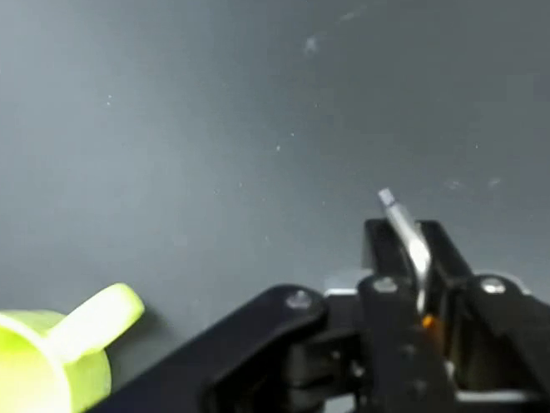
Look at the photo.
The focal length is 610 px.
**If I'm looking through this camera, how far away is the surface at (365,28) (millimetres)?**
Around 406 millimetres.

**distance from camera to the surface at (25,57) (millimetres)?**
Around 384 millimetres.

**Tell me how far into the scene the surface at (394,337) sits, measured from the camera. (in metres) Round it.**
Around 0.10 metres.

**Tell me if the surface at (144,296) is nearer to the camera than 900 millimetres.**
Yep.

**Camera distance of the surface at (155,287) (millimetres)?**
Around 367 millimetres.

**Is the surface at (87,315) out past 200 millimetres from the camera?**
Yep.

